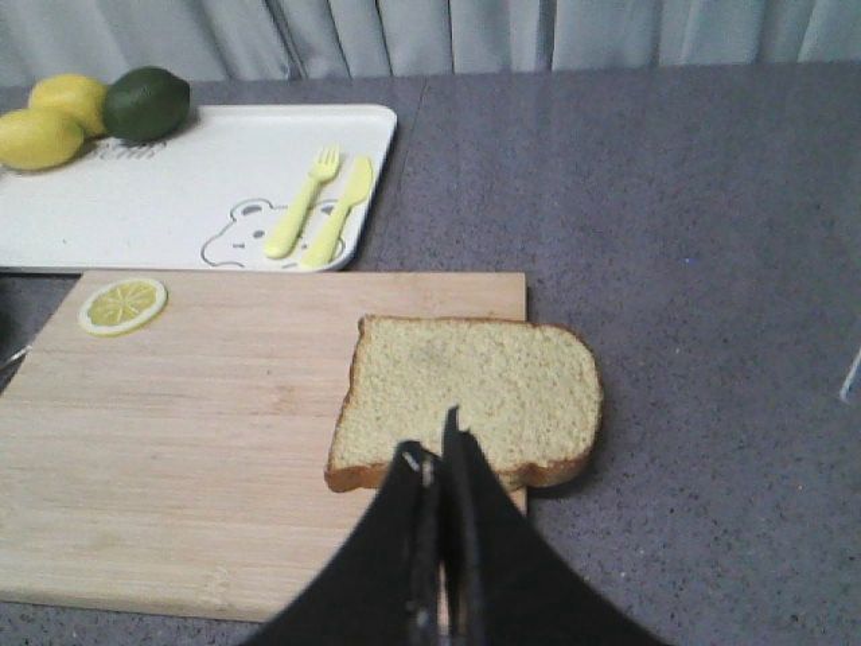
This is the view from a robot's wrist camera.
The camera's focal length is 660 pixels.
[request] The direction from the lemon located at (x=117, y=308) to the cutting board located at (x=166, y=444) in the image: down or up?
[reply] down
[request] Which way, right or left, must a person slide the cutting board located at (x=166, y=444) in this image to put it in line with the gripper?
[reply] right
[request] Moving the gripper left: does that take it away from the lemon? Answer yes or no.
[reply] No
